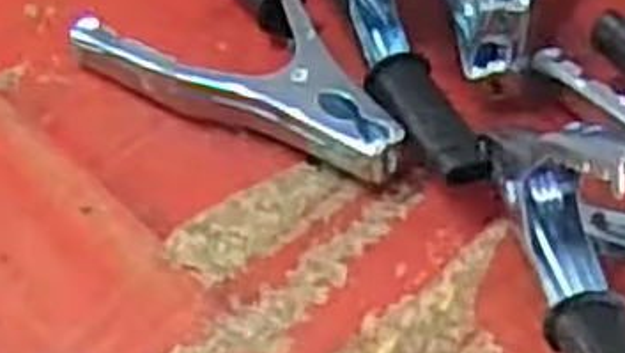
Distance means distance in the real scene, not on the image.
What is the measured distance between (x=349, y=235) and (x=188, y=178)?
0.065 metres

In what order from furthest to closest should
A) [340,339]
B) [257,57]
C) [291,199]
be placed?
[257,57] → [291,199] → [340,339]

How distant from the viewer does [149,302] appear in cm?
40.0

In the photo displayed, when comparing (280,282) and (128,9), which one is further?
(128,9)

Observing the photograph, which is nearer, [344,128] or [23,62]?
[344,128]

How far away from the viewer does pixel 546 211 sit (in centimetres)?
37.4

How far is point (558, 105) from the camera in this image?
1.433ft

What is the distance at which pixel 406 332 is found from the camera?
1.266ft

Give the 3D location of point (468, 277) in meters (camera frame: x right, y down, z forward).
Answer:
(0.051, 0.033, 0.399)

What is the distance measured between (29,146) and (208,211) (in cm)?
8.0

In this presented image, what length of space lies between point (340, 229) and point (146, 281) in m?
0.069

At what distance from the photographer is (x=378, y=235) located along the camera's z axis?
0.412 meters

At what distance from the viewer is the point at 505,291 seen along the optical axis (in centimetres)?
39.3

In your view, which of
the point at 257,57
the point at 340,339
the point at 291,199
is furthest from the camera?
the point at 257,57

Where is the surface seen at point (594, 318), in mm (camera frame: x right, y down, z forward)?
(81, 41, 347)

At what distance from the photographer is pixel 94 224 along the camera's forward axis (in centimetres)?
42.6

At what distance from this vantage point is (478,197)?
1.371 feet

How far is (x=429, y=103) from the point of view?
426 mm

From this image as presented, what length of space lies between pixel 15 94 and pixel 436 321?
7.65 inches

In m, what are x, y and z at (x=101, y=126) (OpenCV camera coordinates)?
(-0.080, -0.019, 0.454)

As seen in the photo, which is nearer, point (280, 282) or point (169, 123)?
point (280, 282)

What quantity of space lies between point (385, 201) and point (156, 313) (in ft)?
0.291

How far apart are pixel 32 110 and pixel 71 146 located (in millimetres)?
28
